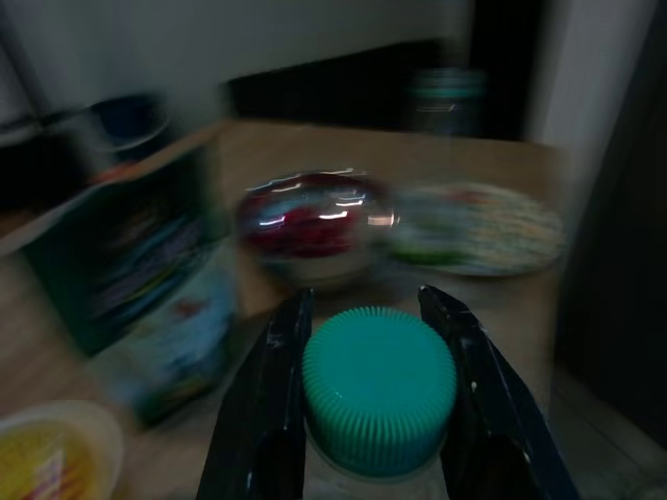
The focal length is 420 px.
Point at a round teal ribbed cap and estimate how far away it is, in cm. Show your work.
Pixel: (378, 369)
Edge pixels: (379, 307), (379, 477)
Apparent span = 477 − 307 = 170 px
True span ≈ 3.0 cm
Depth = focal length × true span ÷ apparent span = 420 × 3.0 ÷ 170 = 7.4 cm
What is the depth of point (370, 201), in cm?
45.8
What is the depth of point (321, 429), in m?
0.07
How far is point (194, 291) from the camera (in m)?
0.29
